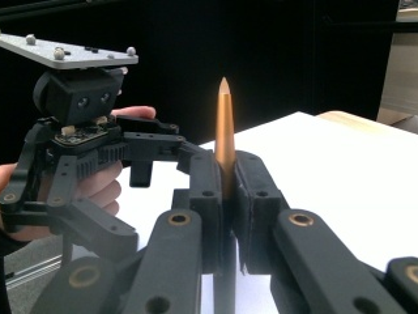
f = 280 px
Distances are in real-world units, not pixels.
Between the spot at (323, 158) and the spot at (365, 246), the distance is 185 millimeters.
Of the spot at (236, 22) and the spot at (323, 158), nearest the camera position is the spot at (323, 158).
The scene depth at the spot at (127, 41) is 1067 millimeters.
